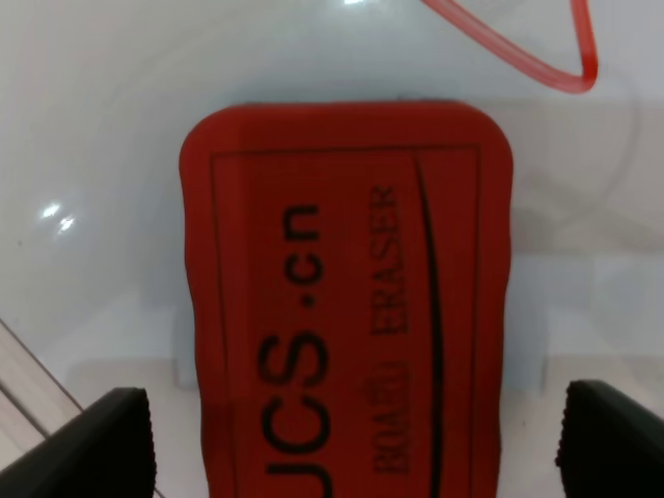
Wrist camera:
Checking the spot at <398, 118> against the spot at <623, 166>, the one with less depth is the spot at <398, 118>.
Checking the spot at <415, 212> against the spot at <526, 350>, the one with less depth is the spot at <415, 212>.
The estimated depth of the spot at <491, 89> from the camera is 119 mm.
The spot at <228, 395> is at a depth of 112 mm.
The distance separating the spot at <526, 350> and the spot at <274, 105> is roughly 73 mm.
